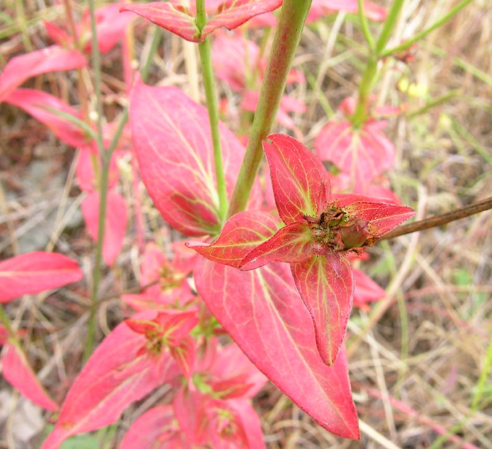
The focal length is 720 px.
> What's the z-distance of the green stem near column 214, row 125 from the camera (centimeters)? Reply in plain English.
Relative to the camera, the green stem near column 214, row 125 sits at a depth of 13.9 centimeters.
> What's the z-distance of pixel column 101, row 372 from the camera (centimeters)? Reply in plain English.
Relative to the camera, pixel column 101, row 372 sits at a depth of 16.2 centimeters.
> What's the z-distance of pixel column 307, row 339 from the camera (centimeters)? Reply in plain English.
Relative to the camera, pixel column 307, row 339 sits at a depth of 13.7 centimeters.
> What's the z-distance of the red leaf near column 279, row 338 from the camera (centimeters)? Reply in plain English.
Relative to the camera, the red leaf near column 279, row 338 sits at a depth of 13.6 centimeters.
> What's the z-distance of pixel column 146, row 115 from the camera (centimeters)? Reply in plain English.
Relative to the camera, pixel column 146, row 115 sits at a depth of 15.7 centimeters.
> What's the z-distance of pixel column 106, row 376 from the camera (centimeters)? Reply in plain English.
Relative to the camera, pixel column 106, row 376 sits at a depth of 16.3 centimeters.
